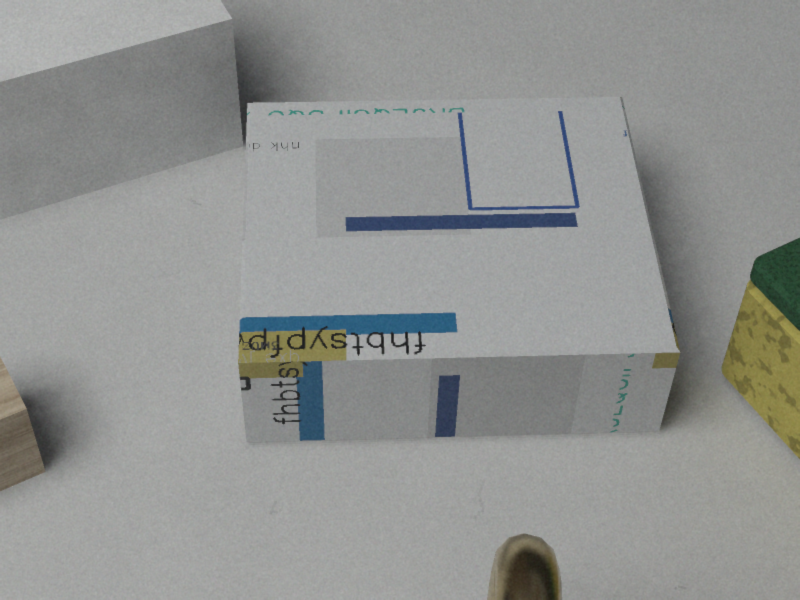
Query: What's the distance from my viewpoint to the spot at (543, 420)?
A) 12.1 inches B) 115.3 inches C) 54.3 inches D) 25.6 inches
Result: A
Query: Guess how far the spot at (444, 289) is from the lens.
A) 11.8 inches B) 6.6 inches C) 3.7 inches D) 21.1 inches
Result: A
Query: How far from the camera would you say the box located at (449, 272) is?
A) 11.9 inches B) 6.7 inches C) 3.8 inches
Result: A
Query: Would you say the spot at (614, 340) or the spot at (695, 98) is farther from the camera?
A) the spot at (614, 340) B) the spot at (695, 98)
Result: B
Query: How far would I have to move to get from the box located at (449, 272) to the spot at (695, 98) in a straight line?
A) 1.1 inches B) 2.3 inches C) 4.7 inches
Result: C
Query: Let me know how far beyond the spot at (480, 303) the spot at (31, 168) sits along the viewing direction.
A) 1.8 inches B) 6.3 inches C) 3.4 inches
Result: A
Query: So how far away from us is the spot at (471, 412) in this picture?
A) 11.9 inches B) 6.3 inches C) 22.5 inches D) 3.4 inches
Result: A
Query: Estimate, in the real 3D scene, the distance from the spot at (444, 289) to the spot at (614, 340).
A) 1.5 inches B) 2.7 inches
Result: A
